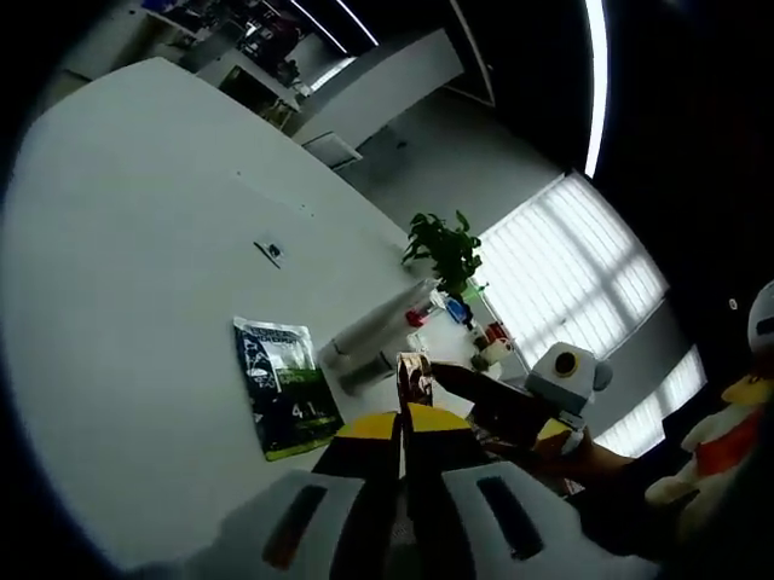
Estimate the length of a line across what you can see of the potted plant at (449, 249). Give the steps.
True size ~ 36.6 cm
Endpoints: (411, 222), (476, 269)
Size in pixels = sqrt((476 - 411)**2 + (269 - 222)**2) = 80 px
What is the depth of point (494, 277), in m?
2.466
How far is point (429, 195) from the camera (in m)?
2.897
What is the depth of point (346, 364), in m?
0.348
